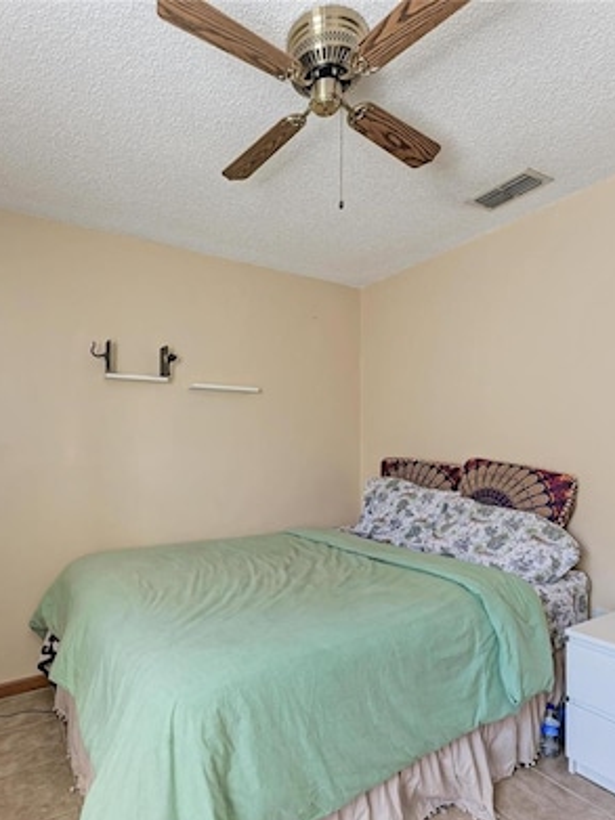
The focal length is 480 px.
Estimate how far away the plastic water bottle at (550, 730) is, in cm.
205.8
